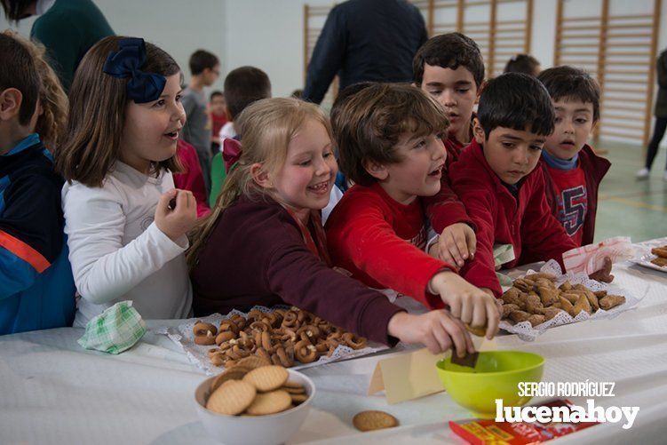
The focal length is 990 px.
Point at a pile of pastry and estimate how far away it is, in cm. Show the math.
Position in the image: (273, 337)
Edges: (194, 337), (363, 337)
Apparent span = 363 - 194 = 169 px
Actual span ≈ 24.7 cm
Distance = focal length * actual span / apparent span = 990 * 24.7 / 169 = 144.7 cm
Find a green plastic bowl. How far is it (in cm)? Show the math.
Position in the image: (490, 380)
Edges: (445, 388), (543, 369)
Apparent span = sqrt((543 - 445)^2 + (388 - 369)^2) = 100 px
Actual span ≈ 12.4 cm
Distance = focal length * actual span / apparent span = 990 * 12.4 / 100 = 122.8 cm
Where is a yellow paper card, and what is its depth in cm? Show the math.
Position in the image: (413, 373)
Edges: (369, 390), (495, 343)
Apparent span = sqrt((495 - 369)^2 + (390 - 343)^2) = 134 px
Actual span ≈ 17.6 cm
Distance = focal length * actual span / apparent span = 990 * 17.6 / 134 = 130.0 cm
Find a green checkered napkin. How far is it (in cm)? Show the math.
Position in the image: (114, 329)
Edges: (81, 345), (140, 316)
Apparent span = sqrt((140 - 81)^2 + (345 - 316)^2) = 66 px
Actual span ≈ 9.7 cm
Distance = focal length * actual span / apparent span = 990 * 9.7 / 66 = 145.5 cm
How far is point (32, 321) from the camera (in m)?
1.606
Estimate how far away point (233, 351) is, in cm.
139.3
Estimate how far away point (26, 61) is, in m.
1.712
